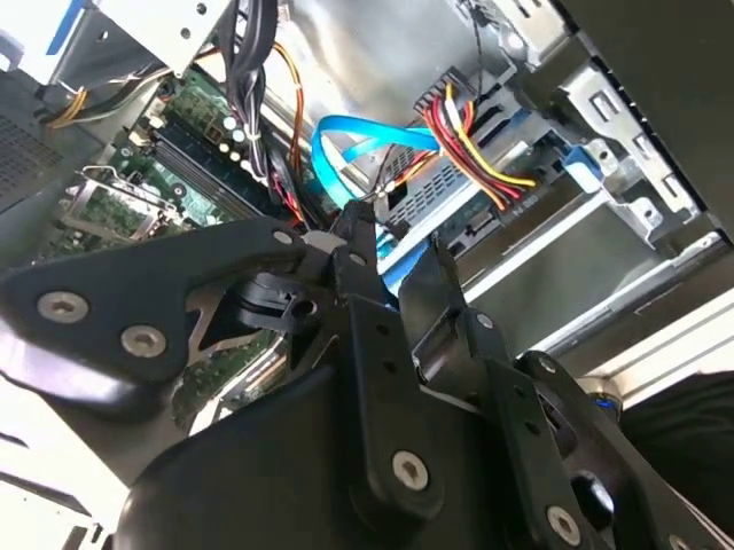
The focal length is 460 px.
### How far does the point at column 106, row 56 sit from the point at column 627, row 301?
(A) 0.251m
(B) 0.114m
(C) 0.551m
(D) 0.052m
A

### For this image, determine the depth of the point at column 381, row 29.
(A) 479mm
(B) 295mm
B

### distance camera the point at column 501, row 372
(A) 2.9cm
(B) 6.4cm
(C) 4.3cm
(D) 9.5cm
D

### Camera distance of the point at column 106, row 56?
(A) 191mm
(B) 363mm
A

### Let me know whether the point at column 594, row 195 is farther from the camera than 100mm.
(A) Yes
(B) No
A

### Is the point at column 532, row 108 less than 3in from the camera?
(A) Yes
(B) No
B

